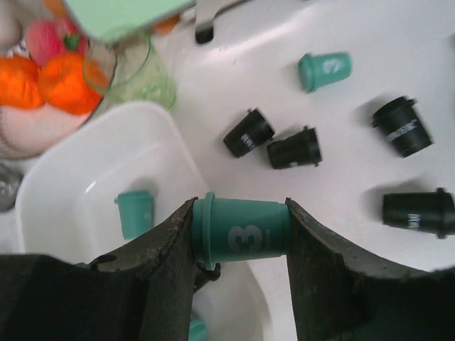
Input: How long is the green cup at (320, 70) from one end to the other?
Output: Measured along its longest side, the green cup at (320, 70) is about 0.047 m.
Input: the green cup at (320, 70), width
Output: Measured across, the green cup at (320, 70) comes to 0.027 m.
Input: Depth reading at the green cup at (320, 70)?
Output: The green cup at (320, 70) sits 0.251 m from the camera.
